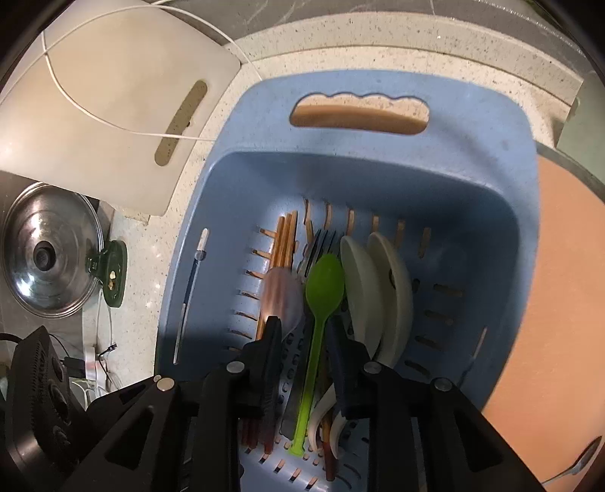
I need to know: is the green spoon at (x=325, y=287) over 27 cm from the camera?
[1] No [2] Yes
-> 1
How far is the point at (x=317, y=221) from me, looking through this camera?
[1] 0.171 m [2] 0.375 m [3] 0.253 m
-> 1
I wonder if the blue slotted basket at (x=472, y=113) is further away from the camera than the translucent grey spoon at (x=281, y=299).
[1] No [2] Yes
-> 1
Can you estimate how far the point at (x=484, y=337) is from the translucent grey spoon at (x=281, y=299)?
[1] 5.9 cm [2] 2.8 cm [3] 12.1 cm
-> 3
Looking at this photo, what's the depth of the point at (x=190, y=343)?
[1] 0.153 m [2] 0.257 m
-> 1
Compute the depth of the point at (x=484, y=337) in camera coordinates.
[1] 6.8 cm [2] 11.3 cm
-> 1
